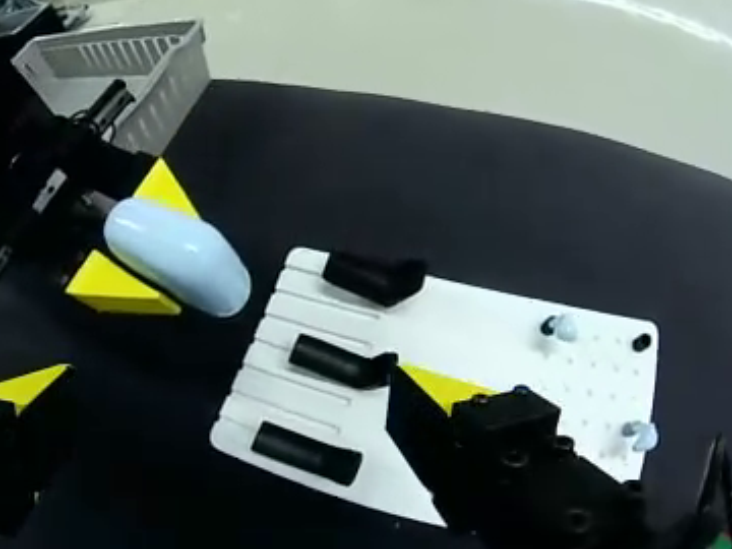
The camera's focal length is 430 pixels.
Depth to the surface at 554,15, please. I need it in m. About 1.766 meters.
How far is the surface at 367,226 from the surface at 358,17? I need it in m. Around 1.894 meters, point to point.
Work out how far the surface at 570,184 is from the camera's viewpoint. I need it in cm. Roughly 34.3 centimeters from the viewpoint.
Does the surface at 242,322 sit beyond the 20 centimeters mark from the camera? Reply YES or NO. YES
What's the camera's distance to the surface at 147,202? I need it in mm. Looks like 125 millimeters.
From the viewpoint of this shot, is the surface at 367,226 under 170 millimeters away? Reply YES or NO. NO
